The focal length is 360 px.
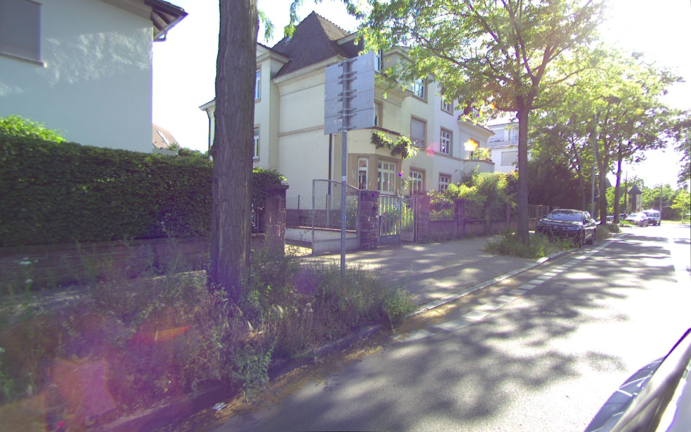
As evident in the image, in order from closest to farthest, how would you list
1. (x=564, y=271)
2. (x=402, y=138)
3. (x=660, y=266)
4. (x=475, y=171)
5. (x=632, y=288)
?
1. (x=632, y=288)
2. (x=564, y=271)
3. (x=660, y=266)
4. (x=402, y=138)
5. (x=475, y=171)

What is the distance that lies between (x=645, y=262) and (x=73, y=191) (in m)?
14.2

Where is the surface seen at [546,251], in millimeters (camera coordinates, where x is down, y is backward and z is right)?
(1263, -11772, 6770)

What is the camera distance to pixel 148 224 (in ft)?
21.2

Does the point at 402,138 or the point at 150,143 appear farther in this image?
the point at 402,138

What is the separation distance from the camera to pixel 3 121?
727 centimetres

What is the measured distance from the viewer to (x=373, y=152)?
1757cm

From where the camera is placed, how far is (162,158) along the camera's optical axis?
6635 mm

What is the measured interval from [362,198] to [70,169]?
7472mm

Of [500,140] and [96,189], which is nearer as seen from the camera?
[96,189]

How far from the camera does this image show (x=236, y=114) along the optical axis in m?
3.87

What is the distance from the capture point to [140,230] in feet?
20.7

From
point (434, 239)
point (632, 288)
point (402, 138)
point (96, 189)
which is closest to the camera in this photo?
point (96, 189)

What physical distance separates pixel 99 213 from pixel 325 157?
41.0ft

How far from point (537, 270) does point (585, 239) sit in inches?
350

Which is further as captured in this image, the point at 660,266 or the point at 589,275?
the point at 660,266

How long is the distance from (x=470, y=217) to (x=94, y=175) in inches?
593

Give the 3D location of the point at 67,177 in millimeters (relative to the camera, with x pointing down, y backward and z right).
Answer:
(-499, -5438, -4169)

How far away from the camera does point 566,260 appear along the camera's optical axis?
11.1 m

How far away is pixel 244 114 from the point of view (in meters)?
3.95

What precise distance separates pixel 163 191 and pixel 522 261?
9.42m

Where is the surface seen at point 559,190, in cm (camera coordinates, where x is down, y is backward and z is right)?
(-178, -3190, 1955)

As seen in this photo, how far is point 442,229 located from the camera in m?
14.7
